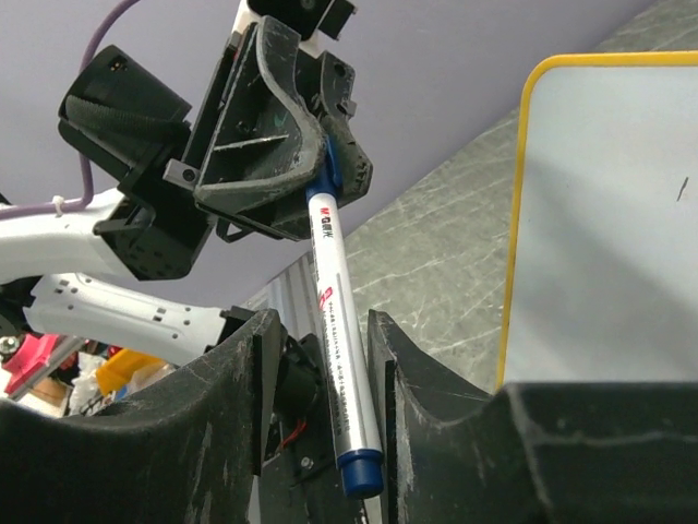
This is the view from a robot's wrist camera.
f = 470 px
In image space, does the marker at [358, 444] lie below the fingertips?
yes
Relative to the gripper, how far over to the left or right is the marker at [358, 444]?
right: 0.9 centimeters
